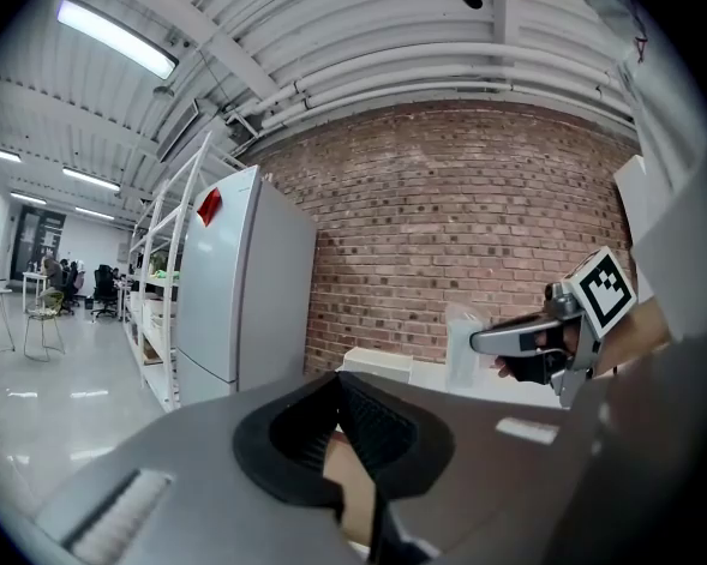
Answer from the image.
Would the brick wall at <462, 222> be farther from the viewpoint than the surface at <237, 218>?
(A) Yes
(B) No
A
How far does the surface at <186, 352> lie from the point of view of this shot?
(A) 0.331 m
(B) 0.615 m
B
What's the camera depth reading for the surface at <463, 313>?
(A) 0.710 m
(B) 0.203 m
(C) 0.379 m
B
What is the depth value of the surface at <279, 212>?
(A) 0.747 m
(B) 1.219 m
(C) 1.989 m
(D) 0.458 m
A
